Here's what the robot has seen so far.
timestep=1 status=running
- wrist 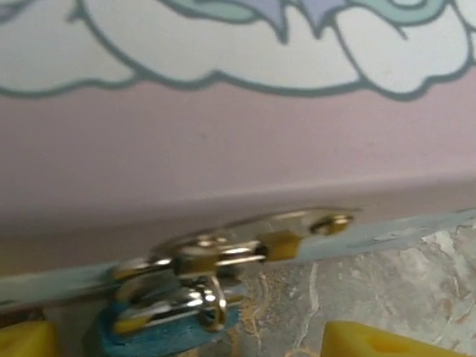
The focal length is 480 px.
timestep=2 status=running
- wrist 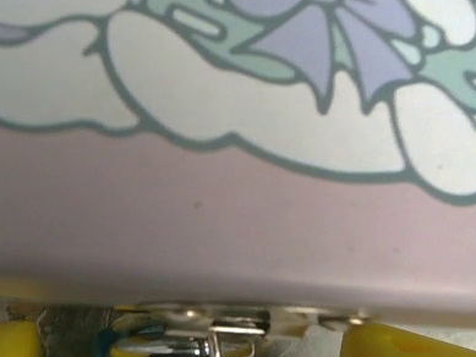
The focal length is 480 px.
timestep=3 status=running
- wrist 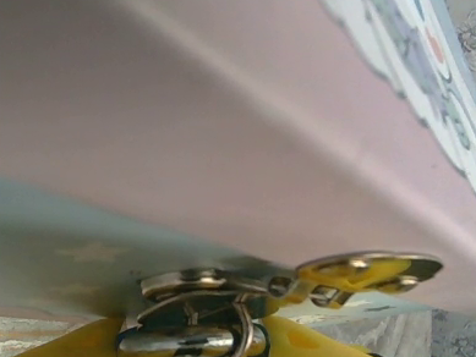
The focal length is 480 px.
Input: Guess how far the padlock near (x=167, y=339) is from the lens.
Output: approx. 2.8 inches
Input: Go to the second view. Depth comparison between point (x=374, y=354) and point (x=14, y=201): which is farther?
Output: point (x=374, y=354)
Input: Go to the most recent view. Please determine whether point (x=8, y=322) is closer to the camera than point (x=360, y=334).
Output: yes
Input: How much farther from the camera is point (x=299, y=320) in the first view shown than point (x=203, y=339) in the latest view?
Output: 1.9 inches
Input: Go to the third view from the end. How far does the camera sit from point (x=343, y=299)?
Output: approx. 5.1 inches
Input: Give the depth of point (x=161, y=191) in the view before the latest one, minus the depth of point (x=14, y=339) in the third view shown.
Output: -2.8 inches
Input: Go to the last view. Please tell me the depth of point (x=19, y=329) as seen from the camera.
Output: approx. 5.4 inches
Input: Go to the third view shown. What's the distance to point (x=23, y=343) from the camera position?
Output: approx. 5.4 inches
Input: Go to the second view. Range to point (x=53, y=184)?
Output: approx. 2.4 inches
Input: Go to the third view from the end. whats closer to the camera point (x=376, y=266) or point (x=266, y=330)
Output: point (x=266, y=330)
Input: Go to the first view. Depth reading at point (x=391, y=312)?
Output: approx. 5.3 inches
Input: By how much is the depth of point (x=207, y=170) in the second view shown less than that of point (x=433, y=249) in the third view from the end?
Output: 3.2 inches
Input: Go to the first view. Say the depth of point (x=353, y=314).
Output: approx. 5.0 inches
